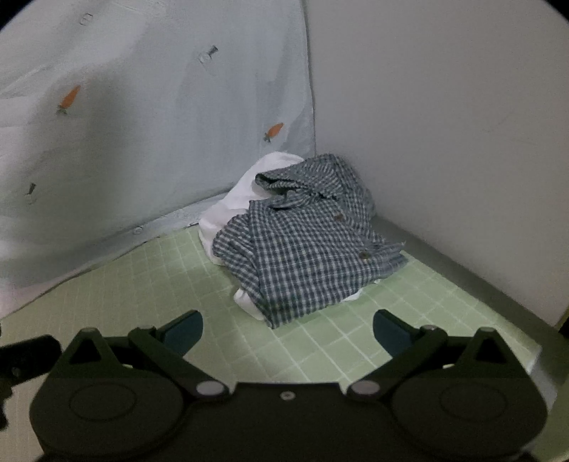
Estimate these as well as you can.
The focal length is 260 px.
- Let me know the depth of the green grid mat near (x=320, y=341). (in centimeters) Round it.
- 34 centimeters
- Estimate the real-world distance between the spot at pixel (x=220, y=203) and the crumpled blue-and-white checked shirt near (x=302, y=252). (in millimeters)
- 305 millimeters
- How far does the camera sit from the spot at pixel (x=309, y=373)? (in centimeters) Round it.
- 30 centimeters
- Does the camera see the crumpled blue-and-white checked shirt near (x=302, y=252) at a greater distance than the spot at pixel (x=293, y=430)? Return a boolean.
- true
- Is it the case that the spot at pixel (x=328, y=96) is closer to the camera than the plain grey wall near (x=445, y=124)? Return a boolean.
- false
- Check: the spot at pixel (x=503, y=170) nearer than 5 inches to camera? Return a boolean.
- false
